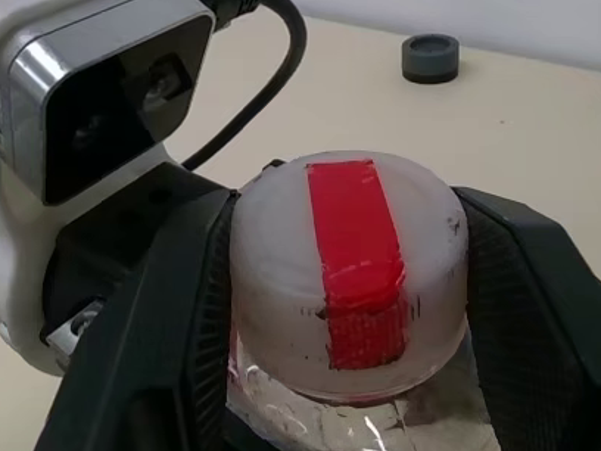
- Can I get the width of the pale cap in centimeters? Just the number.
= 3.5
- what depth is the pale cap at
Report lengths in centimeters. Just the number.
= 8.5
